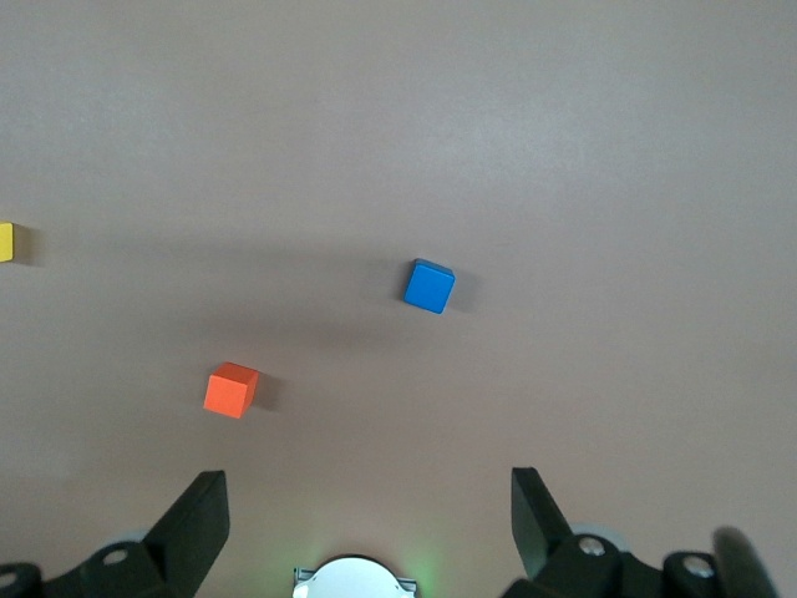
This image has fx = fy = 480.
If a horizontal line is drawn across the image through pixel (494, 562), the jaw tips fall above it.
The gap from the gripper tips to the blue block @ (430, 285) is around 0.422 m.
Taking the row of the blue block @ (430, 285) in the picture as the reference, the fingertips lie below it.
